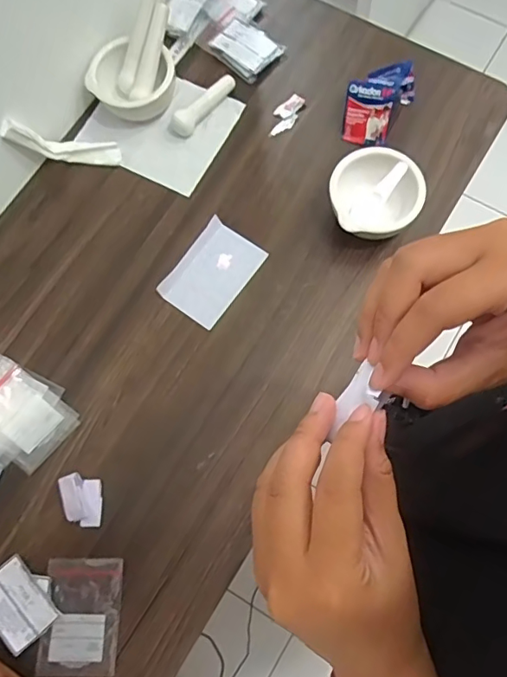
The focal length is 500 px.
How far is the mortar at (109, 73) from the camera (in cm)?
59.8
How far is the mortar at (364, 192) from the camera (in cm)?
54.9
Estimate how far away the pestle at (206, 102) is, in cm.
60.2
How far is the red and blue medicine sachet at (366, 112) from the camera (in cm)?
57.9
